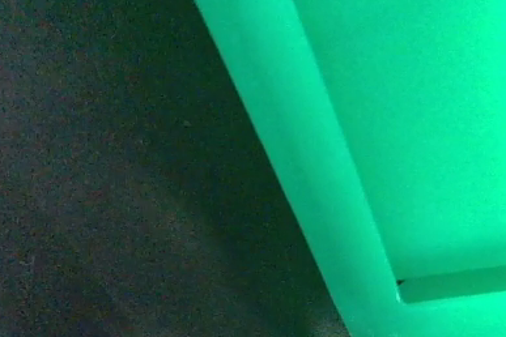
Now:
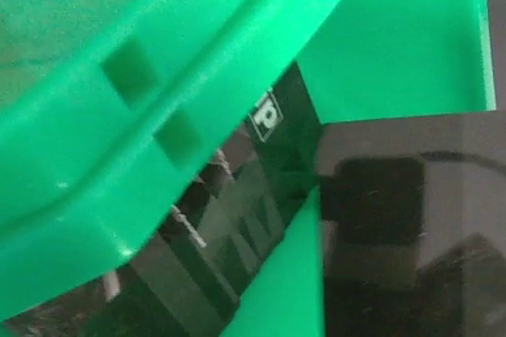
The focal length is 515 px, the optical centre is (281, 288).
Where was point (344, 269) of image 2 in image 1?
out of view
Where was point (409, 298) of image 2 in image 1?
out of view
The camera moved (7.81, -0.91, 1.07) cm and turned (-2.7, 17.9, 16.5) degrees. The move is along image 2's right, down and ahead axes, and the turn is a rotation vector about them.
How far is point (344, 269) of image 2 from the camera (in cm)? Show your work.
Match in image 1: out of view, so can't triangulate
Depth ≈ 12.4 cm
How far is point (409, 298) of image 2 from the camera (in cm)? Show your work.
Match in image 1: out of view, so can't triangulate
Depth ≈ 12.2 cm
